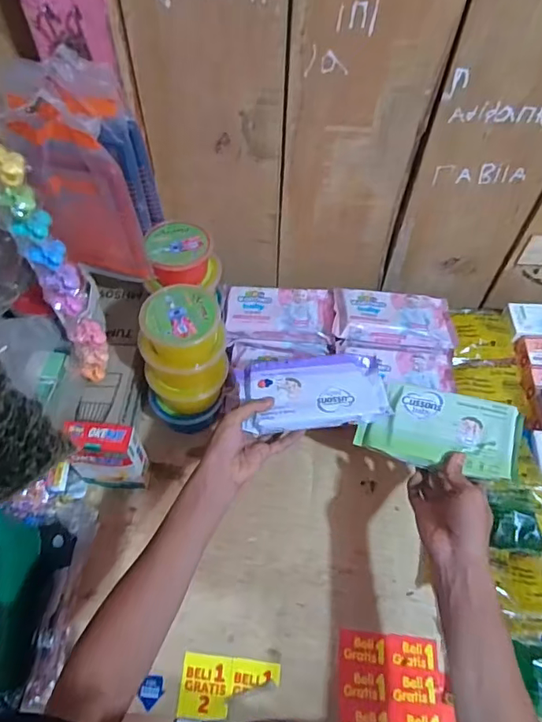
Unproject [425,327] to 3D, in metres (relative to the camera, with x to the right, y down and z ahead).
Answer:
(0.226, -0.049, 0.760)

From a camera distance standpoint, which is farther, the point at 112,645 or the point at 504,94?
the point at 504,94

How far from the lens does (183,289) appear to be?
2.052 feet

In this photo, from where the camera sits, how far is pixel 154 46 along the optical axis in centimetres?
61.4

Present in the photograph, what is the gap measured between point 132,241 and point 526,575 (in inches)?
25.26

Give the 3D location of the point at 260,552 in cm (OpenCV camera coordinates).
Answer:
(-1.6, 26.1, 66.5)

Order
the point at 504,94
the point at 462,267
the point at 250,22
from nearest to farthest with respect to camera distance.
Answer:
the point at 250,22 → the point at 504,94 → the point at 462,267

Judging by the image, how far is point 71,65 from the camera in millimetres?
548

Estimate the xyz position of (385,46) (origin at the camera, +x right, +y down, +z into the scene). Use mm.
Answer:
(134, -373, 620)

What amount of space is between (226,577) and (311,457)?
21.5cm

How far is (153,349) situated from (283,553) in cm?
32.7

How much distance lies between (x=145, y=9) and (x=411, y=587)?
0.782 meters

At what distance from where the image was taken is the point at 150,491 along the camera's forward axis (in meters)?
0.713

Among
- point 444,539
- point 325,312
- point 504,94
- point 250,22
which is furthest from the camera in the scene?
point 325,312

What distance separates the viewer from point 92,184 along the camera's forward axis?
0.591 meters

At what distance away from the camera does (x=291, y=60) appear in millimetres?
636

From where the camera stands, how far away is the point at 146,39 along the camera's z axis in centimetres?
60.8

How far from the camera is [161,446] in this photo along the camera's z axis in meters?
0.771

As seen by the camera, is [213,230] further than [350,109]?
Yes

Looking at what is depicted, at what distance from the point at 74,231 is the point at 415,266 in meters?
0.565

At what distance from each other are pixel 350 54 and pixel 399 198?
0.227 meters

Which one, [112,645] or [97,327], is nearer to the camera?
[112,645]

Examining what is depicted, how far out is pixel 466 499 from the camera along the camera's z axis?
21.27 inches
